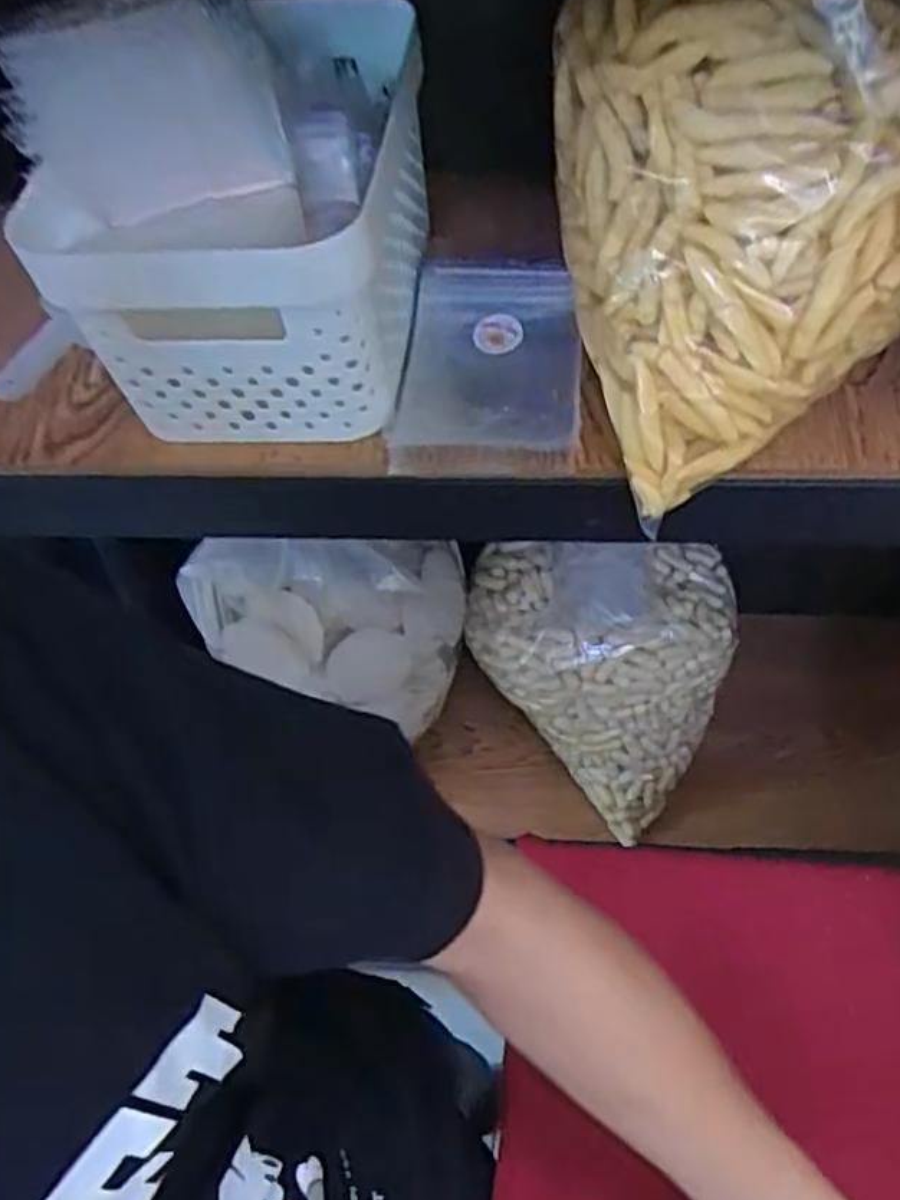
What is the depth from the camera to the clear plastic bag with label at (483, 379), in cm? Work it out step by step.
Edges: (483, 262), (483, 456)
Physical size across the line of sight ≈ 11.3 cm
Apparent size = 456 - 262 = 194 px
Focal length ≈ 880 px
Distance from the camera = focal length * physical size / apparent size = 880 * 11.3 / 194 = 51.3 cm
